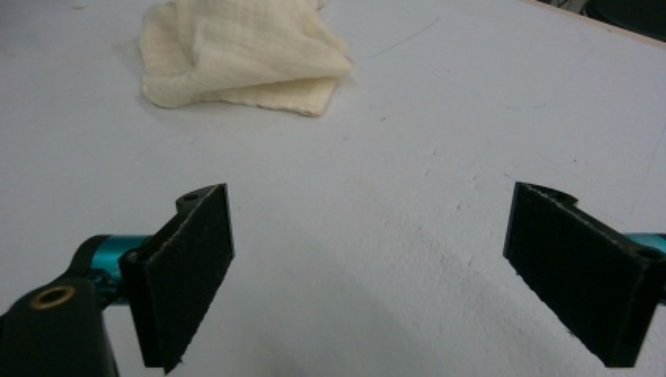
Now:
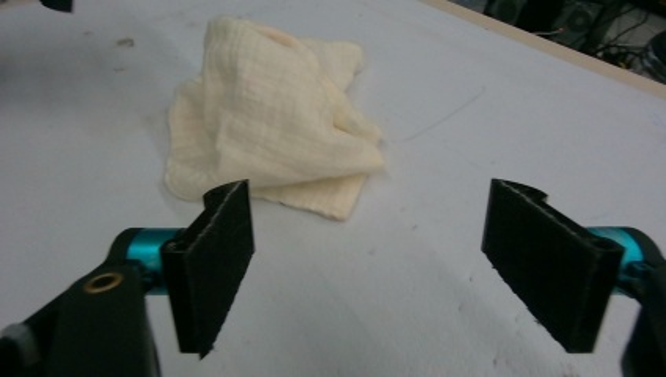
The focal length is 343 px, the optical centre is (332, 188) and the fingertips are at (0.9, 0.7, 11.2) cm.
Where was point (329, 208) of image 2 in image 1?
[304, 104]
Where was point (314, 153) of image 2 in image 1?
[288, 49]
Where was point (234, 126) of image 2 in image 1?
[210, 28]
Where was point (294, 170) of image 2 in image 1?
[270, 66]
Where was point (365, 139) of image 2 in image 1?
[332, 47]
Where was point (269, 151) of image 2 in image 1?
[245, 48]
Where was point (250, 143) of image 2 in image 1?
[227, 42]
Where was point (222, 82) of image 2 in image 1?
out of view
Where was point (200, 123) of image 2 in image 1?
[173, 45]
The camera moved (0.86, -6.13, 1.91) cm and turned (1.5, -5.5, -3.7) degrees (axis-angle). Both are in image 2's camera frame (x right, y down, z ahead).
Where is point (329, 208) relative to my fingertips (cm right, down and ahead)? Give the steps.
Same point in image 1: (304, 104)
Lens distortion: small
Corrected for the turn = (304, 104) rotated by (-1.5, 5.5, 3.7) degrees = (342, 113)
Disparity in y = 113 - 208 = -95 px
Pixels from centre = 113 - 188 = -75 px
Depth = (focal length * move down - pixels from centre * move ahead) / disparity = (343 * (-6.13) - (-75) * 1.91) / (-95) = (-2102.59 - (-143.25)) / (-95) = -1959.34 / (-95) = 20.6 cm
Right of the camera = (x - centre x) * depth / focal length = (329 - 332) * 20.6 / 343 = -0.2 cm
Down from the camera = (y - centre y) * depth / focal length = (208 - 188) * 20.6 / 343 = 1.2 cm
Offset = (right, down, depth) - fingertips = (-0.2, 1.2, 20.6) - (0.9, 0.7, 11.2) = (-1.1, 0.5, 9.4) cm
Is that point where the fingertips would close? no
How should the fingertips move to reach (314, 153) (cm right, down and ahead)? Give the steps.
Same point in image 1: (288, 49)
Lens distortion: small
Corrected for the turn = (288, 49) rotated by (-1.5, 5.5, 3.7) degrees = (330, 59)
Disparity in y = 59 - 153 = -94 px
Pixels from centre = 59 - 188 = -129 px
Depth = (focal length * move down - pixels from centre * move ahead) / disparity = (343 * (-6.13) - (-129) * 1.91) / (-94) = (-2102.59 - (-246.39)) / (-94) = -1856.2 / (-94) = 19.7 cm
Right of the camera = (x - centre x) * depth / focal length = (314 - 332) * 19.7 / 343 = -1.0 cm
Down from the camera = (y - centre y) * depth / focal length = (153 - 188) * 19.7 / 343 = -2.0 cm
Offset = (right, down, depth) - fingertips = (-1.0, -2.0, 19.7) - (0.9, 0.7, 11.2) = (-1.9, -2.7, 8.5) cm
Is that point where the fingertips would close? no
